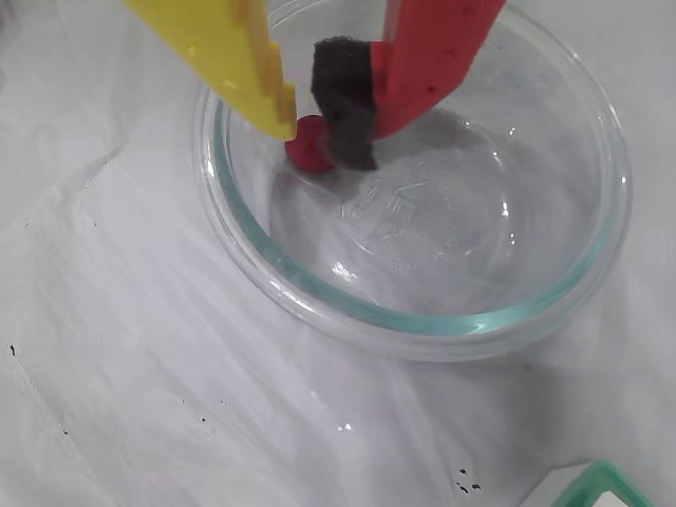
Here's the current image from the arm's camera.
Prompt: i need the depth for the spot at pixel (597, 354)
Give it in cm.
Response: 14.0 centimeters

